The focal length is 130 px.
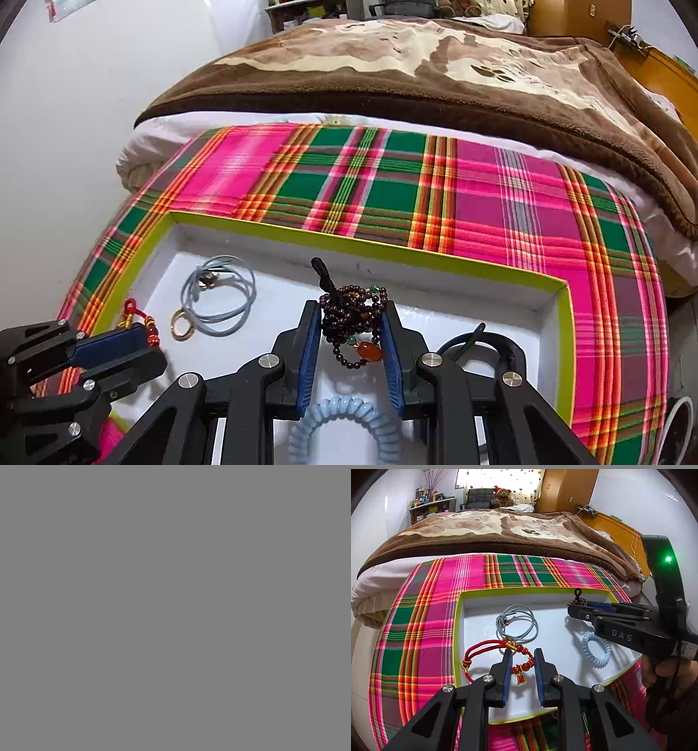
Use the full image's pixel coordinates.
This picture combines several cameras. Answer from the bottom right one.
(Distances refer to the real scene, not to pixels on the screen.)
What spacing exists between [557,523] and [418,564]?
1459 mm

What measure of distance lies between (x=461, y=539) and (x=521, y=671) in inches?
16.92

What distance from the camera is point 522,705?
11.5 cm

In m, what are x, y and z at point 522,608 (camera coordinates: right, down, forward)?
(0.000, -0.015, 0.194)

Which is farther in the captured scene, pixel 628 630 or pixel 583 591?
pixel 583 591

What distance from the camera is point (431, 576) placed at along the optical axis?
21.1 cm

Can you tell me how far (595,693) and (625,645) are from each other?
5.3 cm

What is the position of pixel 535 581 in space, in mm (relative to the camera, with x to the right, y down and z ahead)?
(25, -70, 250)

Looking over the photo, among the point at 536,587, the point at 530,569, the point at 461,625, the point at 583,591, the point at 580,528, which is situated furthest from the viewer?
the point at 580,528

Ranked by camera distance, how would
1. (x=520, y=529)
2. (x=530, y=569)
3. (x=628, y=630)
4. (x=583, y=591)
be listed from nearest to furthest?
1. (x=628, y=630)
2. (x=583, y=591)
3. (x=530, y=569)
4. (x=520, y=529)

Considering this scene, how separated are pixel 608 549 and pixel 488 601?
1021 mm

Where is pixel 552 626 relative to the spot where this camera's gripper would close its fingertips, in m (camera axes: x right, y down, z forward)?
(0.043, -0.023, 0.055)

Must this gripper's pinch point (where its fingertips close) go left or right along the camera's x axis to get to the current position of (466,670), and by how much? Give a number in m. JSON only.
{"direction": "left", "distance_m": 0.055}

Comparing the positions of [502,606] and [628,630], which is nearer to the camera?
[628,630]

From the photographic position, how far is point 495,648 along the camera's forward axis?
0.414 feet

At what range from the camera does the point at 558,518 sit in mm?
1236

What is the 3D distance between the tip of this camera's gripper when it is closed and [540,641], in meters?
0.042

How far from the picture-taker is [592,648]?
0.172 m

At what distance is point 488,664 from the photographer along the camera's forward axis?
0.136 meters

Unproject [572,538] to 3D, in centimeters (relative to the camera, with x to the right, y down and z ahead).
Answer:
(38.2, -61.9, 83.8)

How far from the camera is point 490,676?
0.253 ft

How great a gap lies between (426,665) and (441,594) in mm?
118

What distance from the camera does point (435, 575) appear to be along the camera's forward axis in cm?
21.4

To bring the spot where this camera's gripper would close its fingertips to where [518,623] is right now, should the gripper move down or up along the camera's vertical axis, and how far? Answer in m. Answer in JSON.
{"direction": "up", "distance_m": 0.028}

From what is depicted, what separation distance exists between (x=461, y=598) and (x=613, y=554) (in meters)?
0.928

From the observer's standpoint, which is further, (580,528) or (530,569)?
(580,528)

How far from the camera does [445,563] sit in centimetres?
24.0
